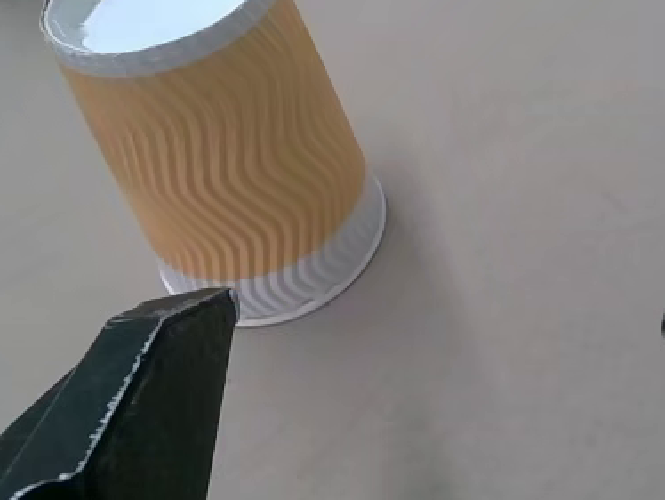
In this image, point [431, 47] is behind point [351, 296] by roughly 6.4 centimetres.
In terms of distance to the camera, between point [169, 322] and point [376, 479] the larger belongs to point [376, 479].
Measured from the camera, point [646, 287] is 18.3 centimetres away.
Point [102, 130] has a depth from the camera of 17.0 centimetres.
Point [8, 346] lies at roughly 21.8 centimetres from the camera.
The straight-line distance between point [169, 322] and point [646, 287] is 14.7 centimetres.
